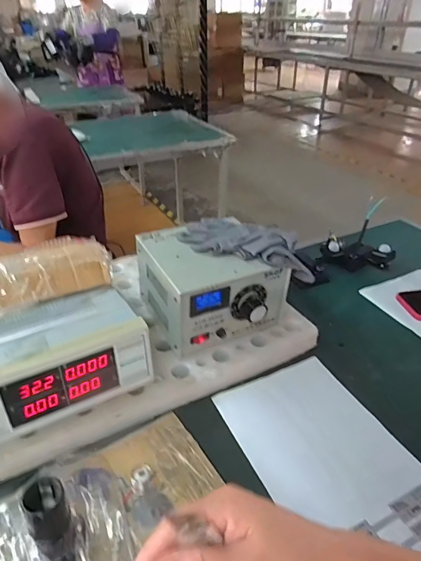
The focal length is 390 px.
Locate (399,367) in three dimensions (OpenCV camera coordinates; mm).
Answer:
(311, 144, 644)

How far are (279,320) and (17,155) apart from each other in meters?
0.68

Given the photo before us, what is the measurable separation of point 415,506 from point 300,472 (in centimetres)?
13.3

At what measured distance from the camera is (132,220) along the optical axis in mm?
2739

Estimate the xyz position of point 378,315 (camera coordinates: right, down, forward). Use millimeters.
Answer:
(323, 68, 756)

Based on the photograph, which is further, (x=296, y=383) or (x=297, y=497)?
(x=296, y=383)

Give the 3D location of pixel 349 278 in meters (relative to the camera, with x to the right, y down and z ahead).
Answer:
(0.306, -0.004, 0.867)

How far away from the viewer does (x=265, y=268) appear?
0.57 metres

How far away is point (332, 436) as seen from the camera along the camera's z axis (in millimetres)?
535

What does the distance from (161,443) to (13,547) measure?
18.3cm

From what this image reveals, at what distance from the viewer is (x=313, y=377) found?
0.62m

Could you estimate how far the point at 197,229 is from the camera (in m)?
0.65

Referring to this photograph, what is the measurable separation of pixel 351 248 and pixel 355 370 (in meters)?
0.35

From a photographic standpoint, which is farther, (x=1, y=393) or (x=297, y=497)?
(x=297, y=497)

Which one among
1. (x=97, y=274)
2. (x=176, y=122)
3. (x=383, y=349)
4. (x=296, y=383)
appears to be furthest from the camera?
(x=176, y=122)

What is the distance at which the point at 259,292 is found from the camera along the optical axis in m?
0.60

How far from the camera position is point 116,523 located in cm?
41.1

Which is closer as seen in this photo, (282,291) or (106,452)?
(106,452)

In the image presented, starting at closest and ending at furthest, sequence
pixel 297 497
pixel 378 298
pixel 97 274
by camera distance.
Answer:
pixel 297 497 < pixel 97 274 < pixel 378 298

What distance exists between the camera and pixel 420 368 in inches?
25.49

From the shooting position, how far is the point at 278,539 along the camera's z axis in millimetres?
251

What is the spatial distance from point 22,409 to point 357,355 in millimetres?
510

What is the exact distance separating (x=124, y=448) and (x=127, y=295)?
1.006 ft
